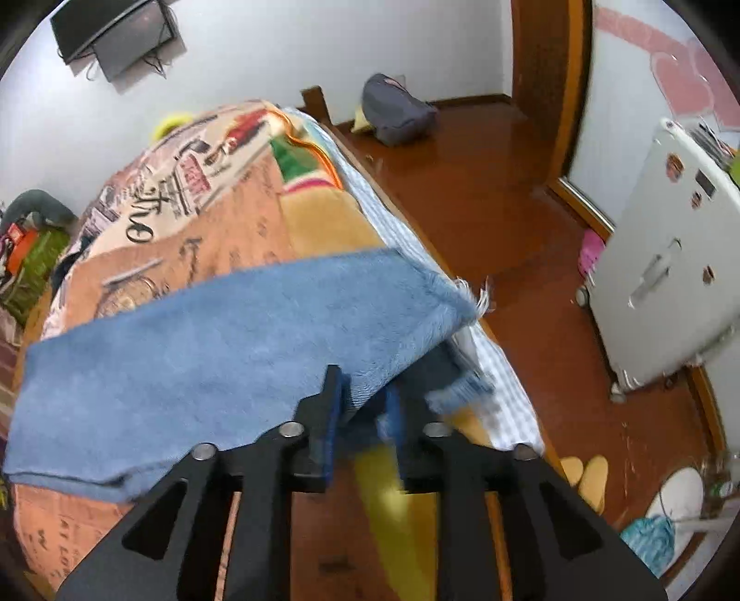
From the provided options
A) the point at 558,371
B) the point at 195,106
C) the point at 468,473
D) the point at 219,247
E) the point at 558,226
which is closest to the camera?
the point at 468,473

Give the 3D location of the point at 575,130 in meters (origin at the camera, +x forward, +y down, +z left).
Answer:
(0.677, -0.653, -0.792)

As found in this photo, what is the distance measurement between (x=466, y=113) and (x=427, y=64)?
0.411 meters

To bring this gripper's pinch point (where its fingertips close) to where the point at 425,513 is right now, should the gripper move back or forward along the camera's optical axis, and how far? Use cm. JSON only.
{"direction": "back", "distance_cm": 2.6}

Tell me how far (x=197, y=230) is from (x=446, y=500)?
0.422m

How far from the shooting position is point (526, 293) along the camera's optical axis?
78.7cm

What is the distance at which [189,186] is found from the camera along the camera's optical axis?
1.445 ft

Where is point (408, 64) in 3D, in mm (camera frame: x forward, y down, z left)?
(1218, -1434, -278)

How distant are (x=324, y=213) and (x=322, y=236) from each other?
33 millimetres

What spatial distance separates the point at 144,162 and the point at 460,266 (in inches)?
40.18

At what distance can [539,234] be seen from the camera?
2.916ft

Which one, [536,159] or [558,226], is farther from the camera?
[536,159]

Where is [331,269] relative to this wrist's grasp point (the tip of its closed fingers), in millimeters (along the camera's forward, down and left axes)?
(61, -62, 21)

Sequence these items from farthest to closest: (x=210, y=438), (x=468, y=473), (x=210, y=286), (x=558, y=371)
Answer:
(x=558, y=371) > (x=210, y=286) > (x=210, y=438) > (x=468, y=473)

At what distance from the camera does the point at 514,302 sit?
782 millimetres

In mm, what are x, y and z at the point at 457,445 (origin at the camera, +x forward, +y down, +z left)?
(70, 38, -27)

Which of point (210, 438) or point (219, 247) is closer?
point (210, 438)

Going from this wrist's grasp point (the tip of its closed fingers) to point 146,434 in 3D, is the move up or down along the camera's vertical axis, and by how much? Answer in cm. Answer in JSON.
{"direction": "down", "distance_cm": 4.4}

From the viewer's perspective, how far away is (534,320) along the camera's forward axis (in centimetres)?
73.9

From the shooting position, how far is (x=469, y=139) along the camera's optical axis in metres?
1.268

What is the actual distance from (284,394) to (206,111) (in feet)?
5.278

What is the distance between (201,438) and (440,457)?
0.424 feet

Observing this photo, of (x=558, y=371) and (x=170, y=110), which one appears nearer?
(x=558, y=371)

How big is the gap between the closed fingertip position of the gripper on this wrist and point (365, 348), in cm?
2.3

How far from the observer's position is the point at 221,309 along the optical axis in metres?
0.186

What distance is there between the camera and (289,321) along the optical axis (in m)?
0.171

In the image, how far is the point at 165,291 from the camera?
298 millimetres
